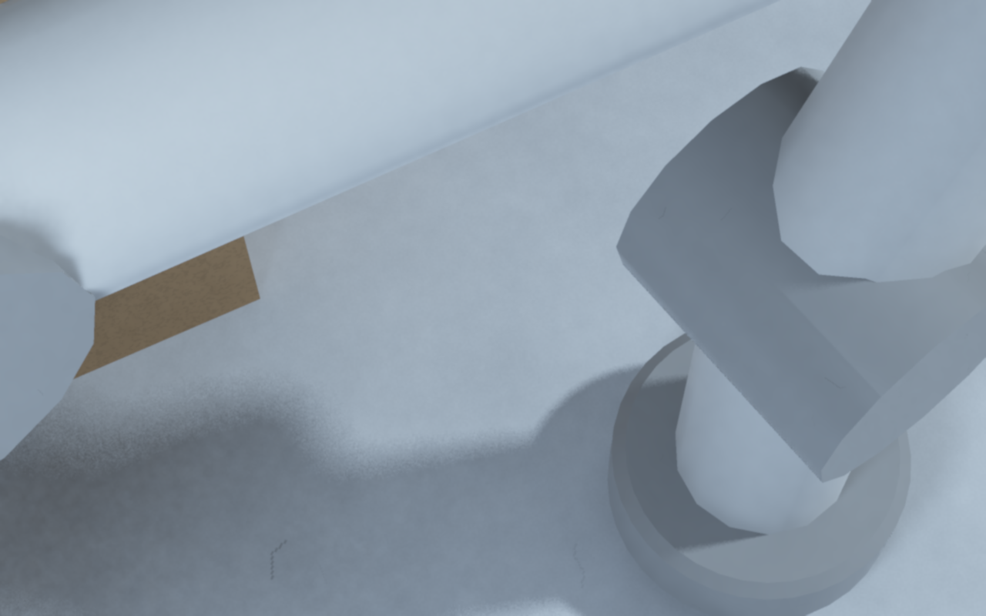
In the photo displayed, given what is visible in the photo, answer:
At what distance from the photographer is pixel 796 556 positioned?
62.0cm

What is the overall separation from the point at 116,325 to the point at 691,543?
0.195 metres

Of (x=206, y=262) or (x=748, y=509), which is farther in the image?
(x=206, y=262)

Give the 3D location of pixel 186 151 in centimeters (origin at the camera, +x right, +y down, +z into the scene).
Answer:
(-5.1, -2.6, 34.3)

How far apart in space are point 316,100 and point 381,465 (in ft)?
1.102

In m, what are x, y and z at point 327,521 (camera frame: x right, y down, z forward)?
(-0.053, 0.068, 0.661)

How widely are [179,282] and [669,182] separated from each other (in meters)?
0.215

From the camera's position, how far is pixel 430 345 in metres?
0.686

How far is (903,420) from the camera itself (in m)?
0.518

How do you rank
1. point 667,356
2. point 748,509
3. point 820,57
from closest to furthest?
1. point 748,509
2. point 667,356
3. point 820,57

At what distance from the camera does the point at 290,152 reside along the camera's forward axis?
1.140 ft

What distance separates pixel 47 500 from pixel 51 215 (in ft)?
1.113

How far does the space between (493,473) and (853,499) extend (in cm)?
11.6

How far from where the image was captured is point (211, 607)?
0.650 metres

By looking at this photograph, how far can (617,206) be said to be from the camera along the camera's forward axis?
706 millimetres

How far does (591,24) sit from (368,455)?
0.339 meters

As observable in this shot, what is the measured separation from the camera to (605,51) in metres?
0.357

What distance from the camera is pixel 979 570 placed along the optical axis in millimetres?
654

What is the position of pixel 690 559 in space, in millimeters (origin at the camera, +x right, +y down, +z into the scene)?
(59, 75, 620)

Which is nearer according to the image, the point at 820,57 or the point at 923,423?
the point at 923,423

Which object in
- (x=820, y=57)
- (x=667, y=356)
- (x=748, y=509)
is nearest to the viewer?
(x=748, y=509)

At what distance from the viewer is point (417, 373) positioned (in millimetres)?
682

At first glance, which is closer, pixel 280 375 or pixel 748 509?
pixel 748 509
